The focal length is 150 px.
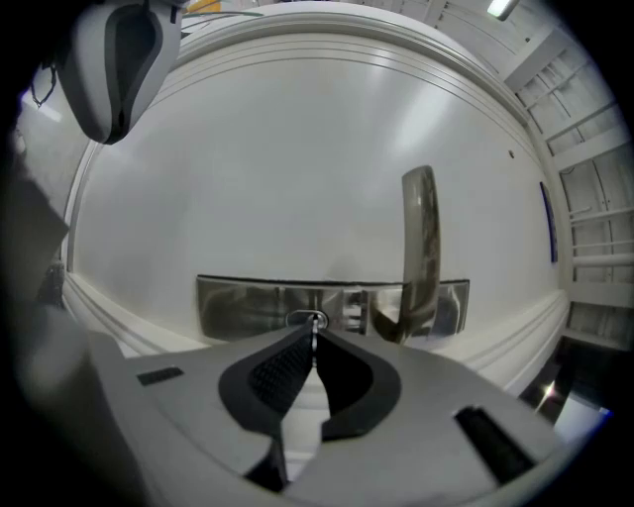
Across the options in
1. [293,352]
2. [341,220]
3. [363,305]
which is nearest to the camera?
[293,352]

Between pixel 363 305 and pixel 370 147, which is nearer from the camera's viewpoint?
pixel 363 305

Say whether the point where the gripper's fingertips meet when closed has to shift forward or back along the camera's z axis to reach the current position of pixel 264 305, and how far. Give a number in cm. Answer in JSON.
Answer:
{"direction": "forward", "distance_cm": 2.1}

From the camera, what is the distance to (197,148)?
0.144 meters

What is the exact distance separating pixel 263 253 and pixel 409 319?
13.0 cm

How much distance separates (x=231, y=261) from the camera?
13.8 centimetres

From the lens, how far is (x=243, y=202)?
142 millimetres

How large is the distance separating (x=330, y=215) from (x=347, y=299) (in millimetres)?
80

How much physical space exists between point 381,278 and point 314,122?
0.194 m

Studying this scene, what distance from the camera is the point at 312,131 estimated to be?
0.482ft

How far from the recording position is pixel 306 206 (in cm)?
14.3

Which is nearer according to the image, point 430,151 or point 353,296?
point 353,296

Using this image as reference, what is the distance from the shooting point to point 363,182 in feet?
0.475

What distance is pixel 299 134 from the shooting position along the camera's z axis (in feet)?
0.481

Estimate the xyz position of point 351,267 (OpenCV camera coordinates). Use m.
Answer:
(0.032, 0.016, 0.139)

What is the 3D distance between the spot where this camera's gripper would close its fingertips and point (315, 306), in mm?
24

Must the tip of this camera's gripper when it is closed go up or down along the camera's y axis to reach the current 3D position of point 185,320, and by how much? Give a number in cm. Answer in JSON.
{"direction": "down", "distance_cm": 2.6}

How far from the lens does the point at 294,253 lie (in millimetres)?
140

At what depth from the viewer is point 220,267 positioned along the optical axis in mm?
137

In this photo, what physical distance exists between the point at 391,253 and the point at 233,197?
6.87 inches

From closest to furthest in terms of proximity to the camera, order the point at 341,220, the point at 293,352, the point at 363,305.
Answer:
the point at 293,352, the point at 363,305, the point at 341,220

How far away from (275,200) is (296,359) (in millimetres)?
136

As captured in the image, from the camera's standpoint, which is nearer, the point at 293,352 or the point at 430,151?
the point at 293,352

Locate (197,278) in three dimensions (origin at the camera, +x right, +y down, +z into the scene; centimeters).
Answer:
(-13.0, 3.0, 13.6)

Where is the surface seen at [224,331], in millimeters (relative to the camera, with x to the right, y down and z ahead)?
(-94, 81, 127)

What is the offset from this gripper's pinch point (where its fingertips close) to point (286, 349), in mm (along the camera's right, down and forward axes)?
(-9, -2, -37)

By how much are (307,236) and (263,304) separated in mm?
76
